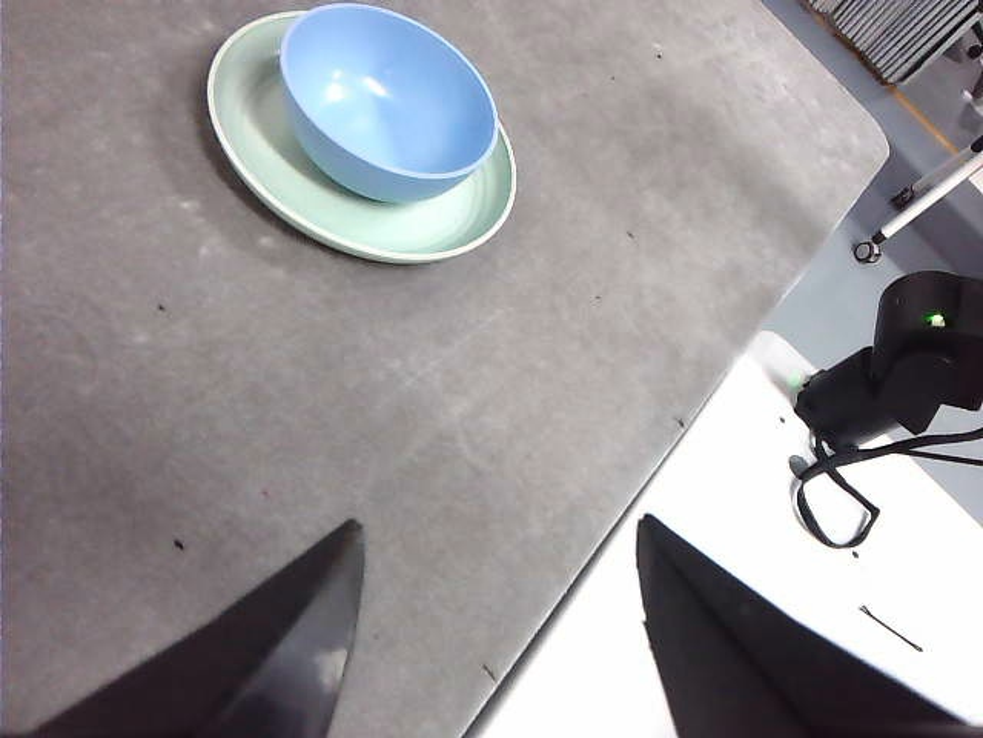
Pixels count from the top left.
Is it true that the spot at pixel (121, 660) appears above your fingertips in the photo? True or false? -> False.
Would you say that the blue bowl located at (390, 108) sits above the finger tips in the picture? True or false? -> True.
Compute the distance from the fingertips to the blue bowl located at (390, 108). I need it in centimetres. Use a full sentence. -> The separation between the fingertips and the blue bowl measures 42.8 cm.
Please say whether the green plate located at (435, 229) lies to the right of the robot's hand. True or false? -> False
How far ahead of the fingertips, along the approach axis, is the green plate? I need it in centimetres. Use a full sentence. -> The forward offset of the green plate from the gripper's fingertips along the gripper's axis is 35.9 cm.
